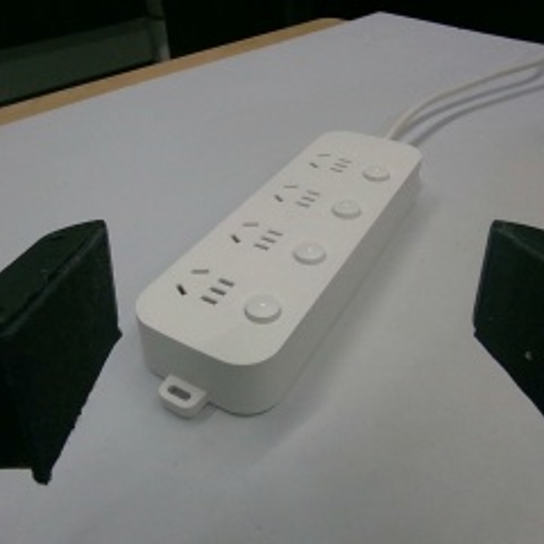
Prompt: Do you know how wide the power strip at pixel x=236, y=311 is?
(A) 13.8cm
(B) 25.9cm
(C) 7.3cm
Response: C

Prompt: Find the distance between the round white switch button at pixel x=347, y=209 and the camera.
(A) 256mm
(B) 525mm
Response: A

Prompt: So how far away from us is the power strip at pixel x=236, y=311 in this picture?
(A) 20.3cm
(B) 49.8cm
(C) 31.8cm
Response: A

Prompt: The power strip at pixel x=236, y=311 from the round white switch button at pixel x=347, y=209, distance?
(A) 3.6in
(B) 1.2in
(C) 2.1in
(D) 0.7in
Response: A

